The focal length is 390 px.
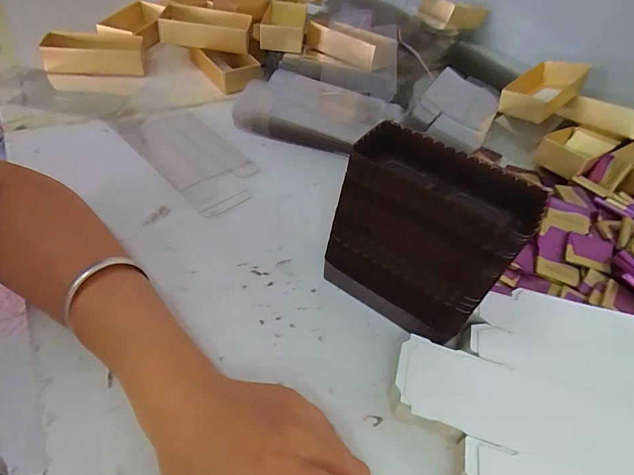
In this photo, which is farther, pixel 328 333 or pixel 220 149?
pixel 220 149

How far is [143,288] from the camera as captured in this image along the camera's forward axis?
9.96 inches

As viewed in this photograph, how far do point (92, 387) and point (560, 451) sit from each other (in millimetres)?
293

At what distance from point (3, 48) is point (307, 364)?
0.579m

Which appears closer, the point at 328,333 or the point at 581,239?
the point at 328,333

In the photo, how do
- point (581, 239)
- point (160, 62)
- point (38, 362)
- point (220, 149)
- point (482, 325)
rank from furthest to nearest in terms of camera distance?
point (160, 62) → point (220, 149) → point (581, 239) → point (482, 325) → point (38, 362)

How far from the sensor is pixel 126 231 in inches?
13.15

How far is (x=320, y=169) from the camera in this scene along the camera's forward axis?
0.431 meters

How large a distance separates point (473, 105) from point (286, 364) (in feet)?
1.372

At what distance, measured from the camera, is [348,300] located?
0.322 meters

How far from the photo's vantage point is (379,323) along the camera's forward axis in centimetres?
31.3

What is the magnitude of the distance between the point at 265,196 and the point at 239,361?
0.171 metres

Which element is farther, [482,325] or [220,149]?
[220,149]

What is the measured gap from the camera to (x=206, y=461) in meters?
0.188

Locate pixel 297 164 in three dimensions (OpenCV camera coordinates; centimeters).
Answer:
(-2.2, -8.2, 43.4)

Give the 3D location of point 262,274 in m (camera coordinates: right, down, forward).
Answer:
(-0.046, 0.031, 0.324)

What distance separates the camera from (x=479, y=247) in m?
0.227

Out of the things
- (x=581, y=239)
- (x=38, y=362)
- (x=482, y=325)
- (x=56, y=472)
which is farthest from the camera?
(x=581, y=239)

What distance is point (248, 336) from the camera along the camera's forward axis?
0.936 ft

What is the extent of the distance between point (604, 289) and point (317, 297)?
0.803ft

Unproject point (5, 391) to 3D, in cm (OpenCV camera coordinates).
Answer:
(-72.9, 36.1, 88.6)

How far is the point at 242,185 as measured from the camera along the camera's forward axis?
39.3 cm

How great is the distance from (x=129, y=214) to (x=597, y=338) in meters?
0.391
